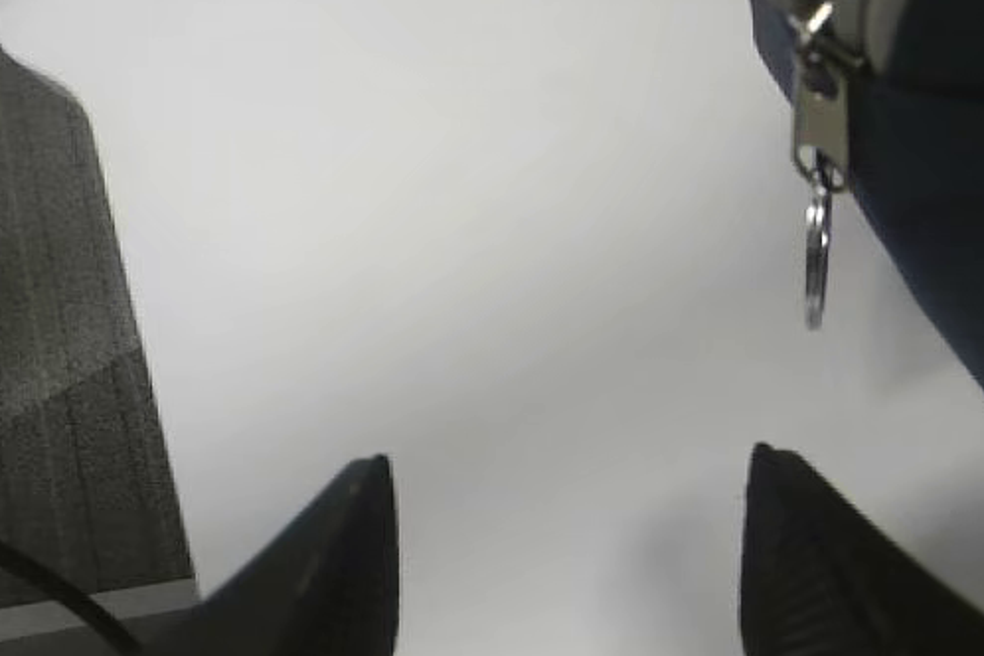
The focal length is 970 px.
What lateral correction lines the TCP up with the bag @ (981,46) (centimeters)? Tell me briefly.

Best guess: 3.9 centimeters right.

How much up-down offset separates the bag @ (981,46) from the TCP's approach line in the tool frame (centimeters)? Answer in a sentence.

Jog 5.8 centimeters up.

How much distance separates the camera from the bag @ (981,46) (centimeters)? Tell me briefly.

Around 9.2 centimeters.

